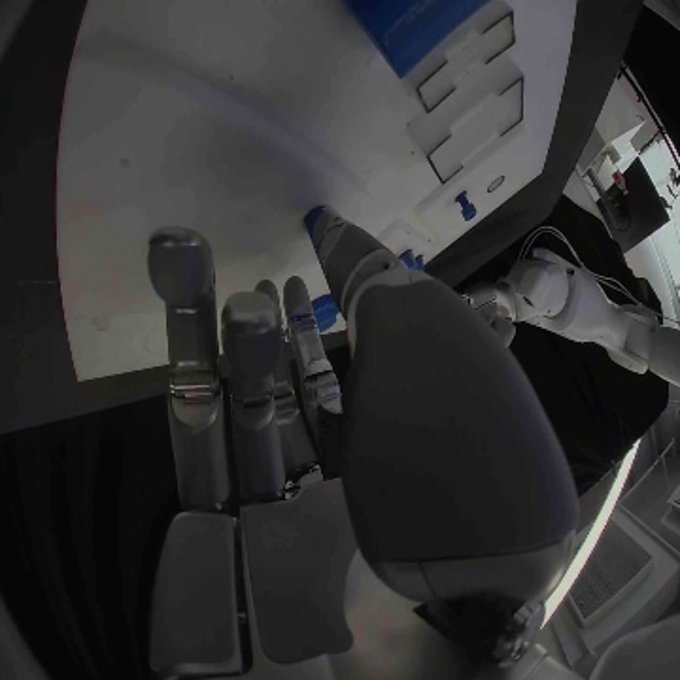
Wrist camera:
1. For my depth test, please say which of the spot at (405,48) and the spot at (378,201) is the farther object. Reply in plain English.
I think the spot at (378,201).
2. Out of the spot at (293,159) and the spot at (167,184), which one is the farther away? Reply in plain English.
The spot at (293,159), it's more distant.
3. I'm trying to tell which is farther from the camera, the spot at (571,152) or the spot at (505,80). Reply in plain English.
The spot at (571,152), it's more distant.
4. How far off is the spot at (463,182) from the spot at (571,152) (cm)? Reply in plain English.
Estimated: 24.4 cm.
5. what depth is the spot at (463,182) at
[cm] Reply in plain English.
I'd say 18.2 cm.
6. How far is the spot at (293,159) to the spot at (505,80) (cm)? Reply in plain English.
The distance is about 11.3 cm.
